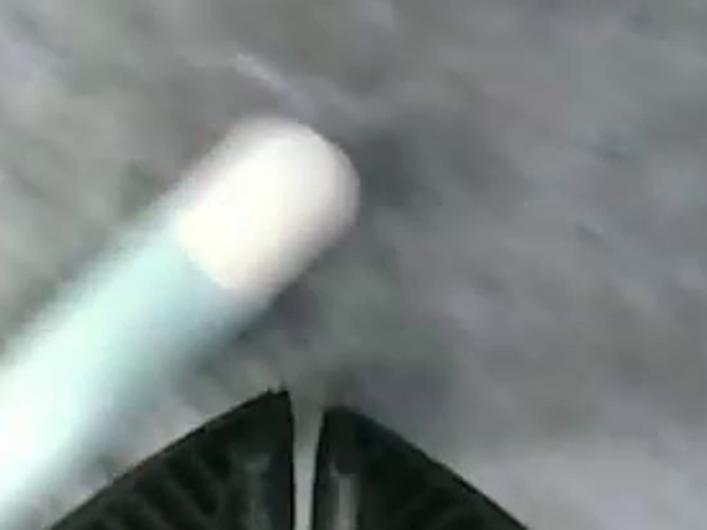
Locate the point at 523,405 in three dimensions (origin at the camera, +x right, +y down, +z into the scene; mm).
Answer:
(17, 14, 117)

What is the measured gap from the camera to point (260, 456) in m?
0.113

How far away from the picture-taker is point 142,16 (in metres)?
0.111

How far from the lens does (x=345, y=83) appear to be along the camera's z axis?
0.109 metres

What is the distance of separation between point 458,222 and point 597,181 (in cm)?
1.4

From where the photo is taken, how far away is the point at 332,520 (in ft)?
0.368

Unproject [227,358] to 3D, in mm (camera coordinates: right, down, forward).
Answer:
(-13, 10, 121)

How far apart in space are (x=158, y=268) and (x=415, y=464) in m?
0.032

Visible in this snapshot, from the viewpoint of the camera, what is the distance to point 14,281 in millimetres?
123

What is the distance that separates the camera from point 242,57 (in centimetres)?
11.0

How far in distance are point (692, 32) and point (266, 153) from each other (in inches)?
1.59

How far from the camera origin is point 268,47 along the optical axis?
109 mm

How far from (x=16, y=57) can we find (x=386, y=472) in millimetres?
54

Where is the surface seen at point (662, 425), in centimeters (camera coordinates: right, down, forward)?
(3.1, 1.6, 11.5)

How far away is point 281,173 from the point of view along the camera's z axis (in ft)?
0.361

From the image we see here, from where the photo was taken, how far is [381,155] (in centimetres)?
11.0

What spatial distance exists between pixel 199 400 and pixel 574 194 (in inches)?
1.75
